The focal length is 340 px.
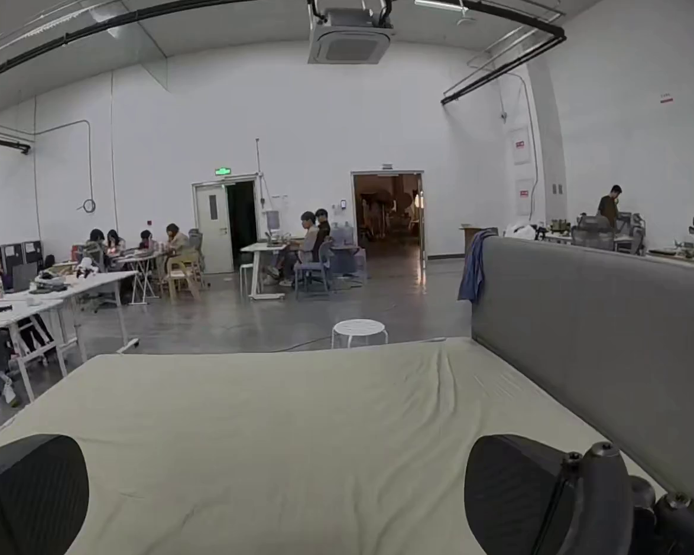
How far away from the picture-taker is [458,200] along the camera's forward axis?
7.642 meters

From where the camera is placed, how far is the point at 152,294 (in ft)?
16.388

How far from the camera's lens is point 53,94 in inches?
212.79

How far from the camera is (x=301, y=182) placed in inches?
274.99

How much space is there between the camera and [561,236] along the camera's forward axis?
4.645 metres

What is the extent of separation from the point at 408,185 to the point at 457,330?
17.392ft

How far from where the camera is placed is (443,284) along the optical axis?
18.043ft

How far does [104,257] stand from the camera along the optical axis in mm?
4024

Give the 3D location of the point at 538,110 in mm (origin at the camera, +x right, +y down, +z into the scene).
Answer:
(4473, -3605, 6282)

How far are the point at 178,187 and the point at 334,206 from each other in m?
3.475

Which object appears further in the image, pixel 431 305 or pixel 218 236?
pixel 218 236

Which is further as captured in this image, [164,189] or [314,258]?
[164,189]

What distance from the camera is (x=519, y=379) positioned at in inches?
46.55

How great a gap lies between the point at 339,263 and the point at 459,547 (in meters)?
5.795

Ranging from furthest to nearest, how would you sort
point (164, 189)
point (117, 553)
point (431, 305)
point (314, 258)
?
point (164, 189) > point (314, 258) > point (431, 305) > point (117, 553)

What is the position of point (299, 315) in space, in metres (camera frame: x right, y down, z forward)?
(-0.561, 0.460, 3.974)

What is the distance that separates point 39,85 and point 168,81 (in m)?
3.592

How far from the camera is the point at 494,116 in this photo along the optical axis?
742.1 cm

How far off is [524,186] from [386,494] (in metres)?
8.218

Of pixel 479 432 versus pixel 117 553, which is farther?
pixel 479 432

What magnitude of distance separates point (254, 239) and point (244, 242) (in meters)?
0.242

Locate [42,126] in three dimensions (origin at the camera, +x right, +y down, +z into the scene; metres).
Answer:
(-7.506, -3.999, 5.499)

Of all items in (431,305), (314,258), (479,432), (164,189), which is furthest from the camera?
(164,189)
